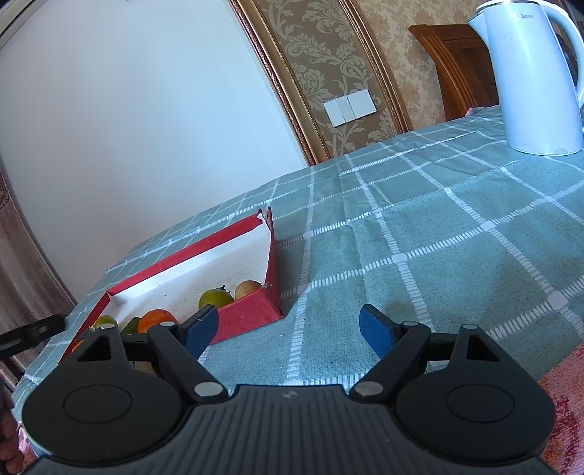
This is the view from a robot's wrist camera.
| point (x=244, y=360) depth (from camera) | 19 centimetres |
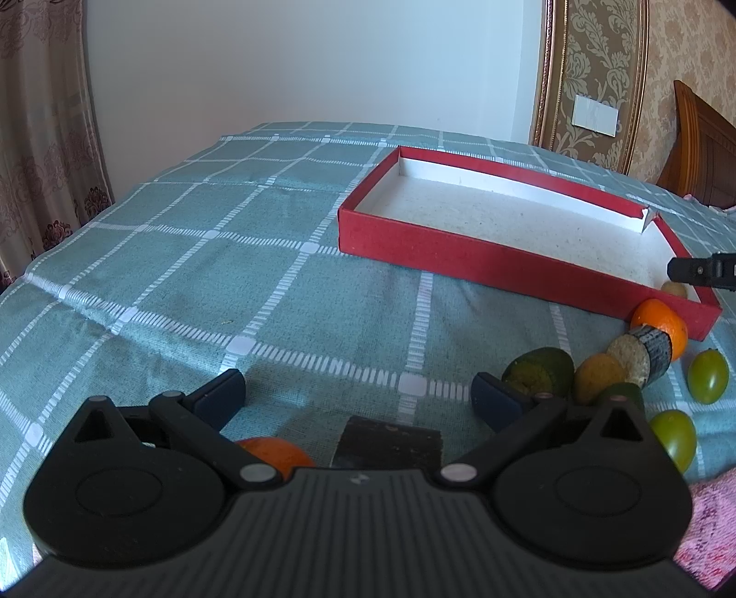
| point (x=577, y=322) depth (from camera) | 19 centimetres |
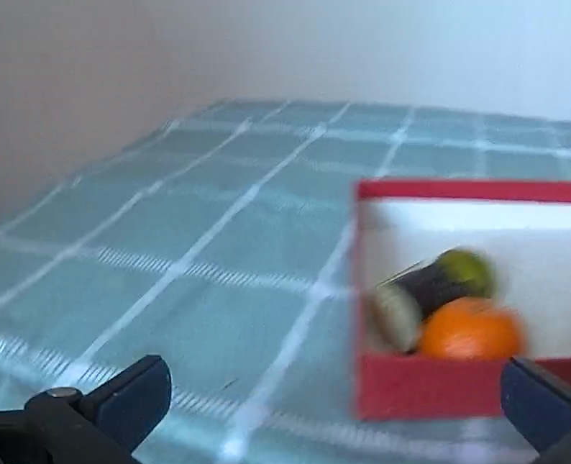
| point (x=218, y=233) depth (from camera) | 36 centimetres |
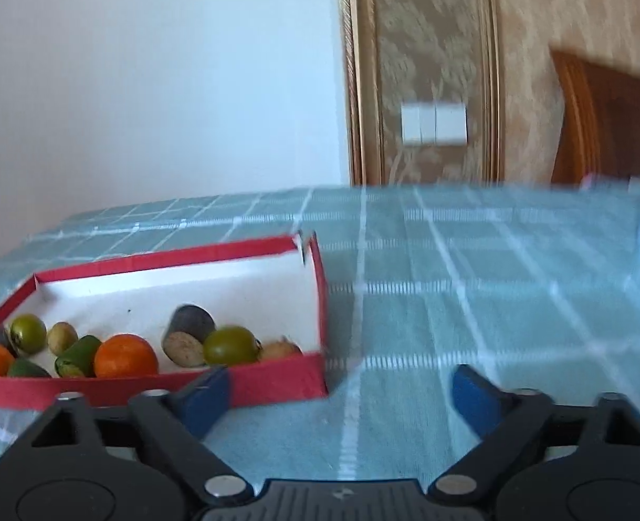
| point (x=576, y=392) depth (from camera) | 19 centimetres |
